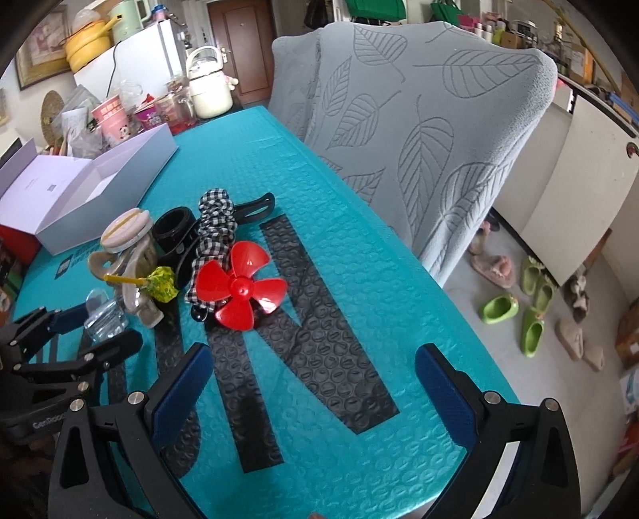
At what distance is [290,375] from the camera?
12.5 cm

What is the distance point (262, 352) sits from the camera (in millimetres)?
137

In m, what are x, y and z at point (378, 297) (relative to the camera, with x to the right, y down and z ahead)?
(0.038, 0.015, 0.142)

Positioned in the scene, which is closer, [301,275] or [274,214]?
[301,275]

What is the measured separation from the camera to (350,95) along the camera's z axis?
0.35 meters

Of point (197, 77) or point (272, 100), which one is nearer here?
point (197, 77)

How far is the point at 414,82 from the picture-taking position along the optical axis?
0.25m

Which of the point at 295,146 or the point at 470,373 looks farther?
the point at 295,146

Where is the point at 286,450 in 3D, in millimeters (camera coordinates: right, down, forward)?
(-13, 88, 98)

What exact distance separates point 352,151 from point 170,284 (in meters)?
0.34

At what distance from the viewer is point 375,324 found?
0.13 m

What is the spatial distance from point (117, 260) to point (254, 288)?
12.6 centimetres

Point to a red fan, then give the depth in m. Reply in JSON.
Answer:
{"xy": [239, 292], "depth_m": 0.140}

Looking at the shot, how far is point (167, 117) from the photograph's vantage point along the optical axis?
373mm

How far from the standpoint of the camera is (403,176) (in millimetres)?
301

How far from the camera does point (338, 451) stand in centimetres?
9.4

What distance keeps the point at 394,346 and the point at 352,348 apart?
0.02 metres
